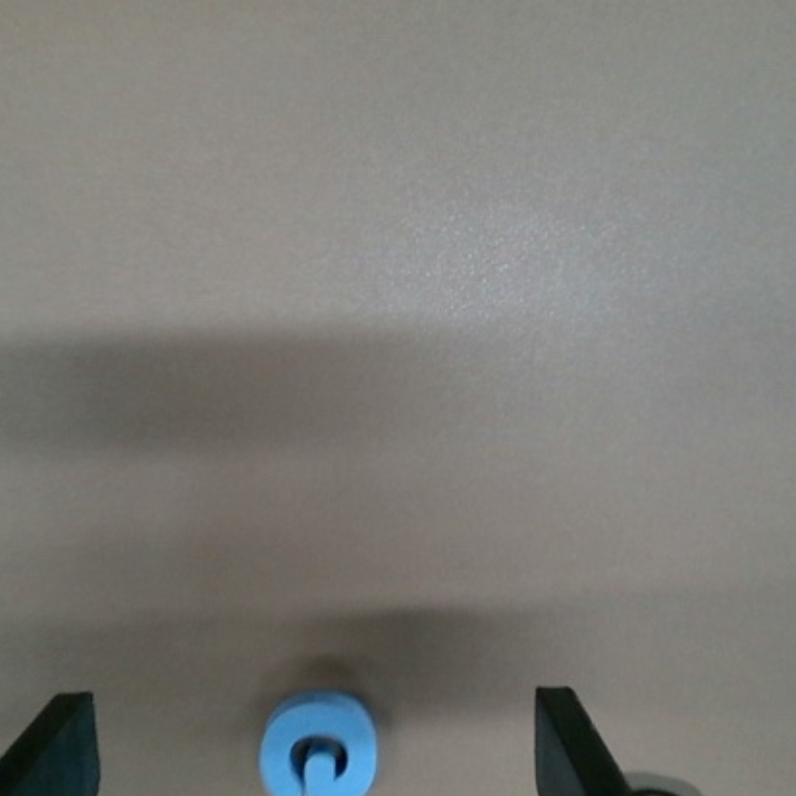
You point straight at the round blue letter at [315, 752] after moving 0cm to the left and 3cm down.
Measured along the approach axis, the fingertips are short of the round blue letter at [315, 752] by 3cm.
